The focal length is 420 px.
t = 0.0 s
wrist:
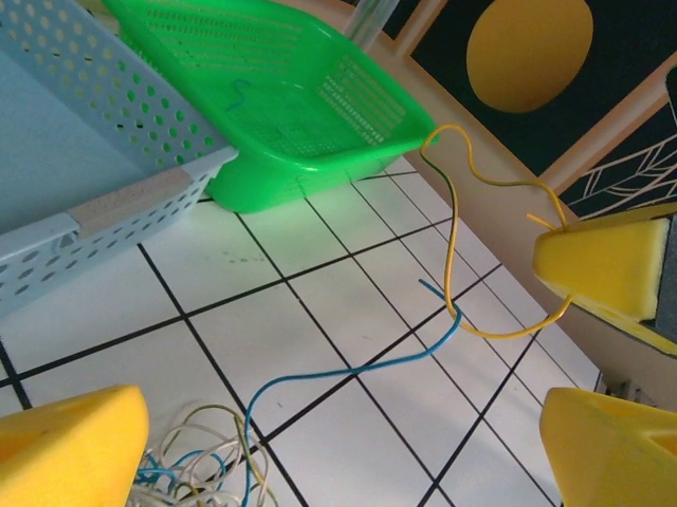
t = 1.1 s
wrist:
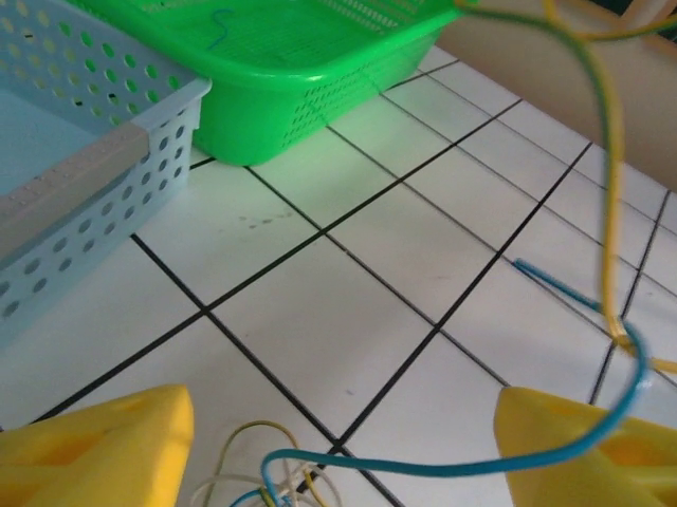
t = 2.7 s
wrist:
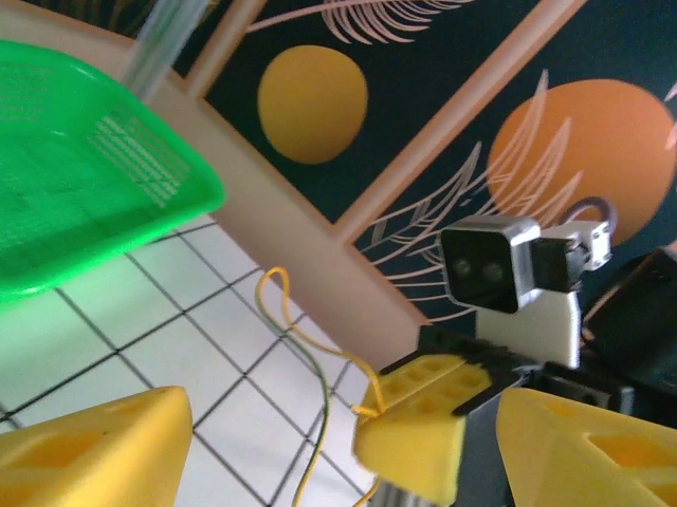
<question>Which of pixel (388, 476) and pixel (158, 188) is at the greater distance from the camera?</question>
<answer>pixel (158, 188)</answer>
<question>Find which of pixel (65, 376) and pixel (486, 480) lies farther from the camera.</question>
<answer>pixel (65, 376)</answer>
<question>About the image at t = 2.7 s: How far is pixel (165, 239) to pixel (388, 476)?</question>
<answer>~0.473 metres</answer>
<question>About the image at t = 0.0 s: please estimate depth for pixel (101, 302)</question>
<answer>~0.265 metres</answer>
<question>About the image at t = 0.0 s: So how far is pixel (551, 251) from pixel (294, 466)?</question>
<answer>~0.205 metres</answer>
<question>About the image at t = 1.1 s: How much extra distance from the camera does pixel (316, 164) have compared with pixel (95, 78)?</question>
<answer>~0.079 metres</answer>
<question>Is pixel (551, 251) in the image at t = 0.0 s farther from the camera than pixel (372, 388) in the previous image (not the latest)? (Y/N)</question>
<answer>N</answer>
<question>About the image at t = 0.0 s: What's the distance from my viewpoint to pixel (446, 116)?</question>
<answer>~0.718 metres</answer>
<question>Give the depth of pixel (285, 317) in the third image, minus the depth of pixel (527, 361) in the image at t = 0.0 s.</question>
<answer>0.110 metres</answer>
